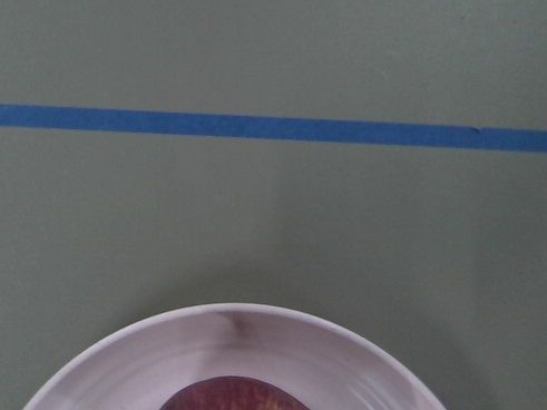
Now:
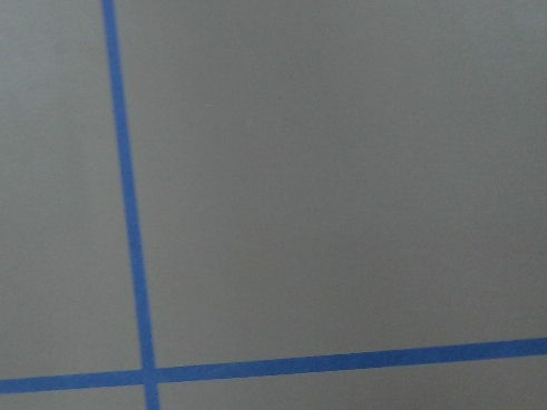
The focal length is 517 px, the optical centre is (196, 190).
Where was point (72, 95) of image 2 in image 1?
out of view
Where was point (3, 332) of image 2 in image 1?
out of view
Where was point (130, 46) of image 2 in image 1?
out of view
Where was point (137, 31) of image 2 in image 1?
out of view
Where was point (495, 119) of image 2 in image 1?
out of view
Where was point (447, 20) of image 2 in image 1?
out of view
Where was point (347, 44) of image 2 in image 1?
out of view
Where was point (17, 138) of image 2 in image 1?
out of view
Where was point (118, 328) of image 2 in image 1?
out of view
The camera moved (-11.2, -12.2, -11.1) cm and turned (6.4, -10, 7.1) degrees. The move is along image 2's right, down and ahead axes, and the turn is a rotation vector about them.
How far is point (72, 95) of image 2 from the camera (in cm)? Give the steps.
In image 1: out of view, so can't triangulate
Depth by eye: about 40.3 cm
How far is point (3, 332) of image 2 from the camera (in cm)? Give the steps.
In image 1: out of view, so can't triangulate
Depth by eye: about 38.7 cm
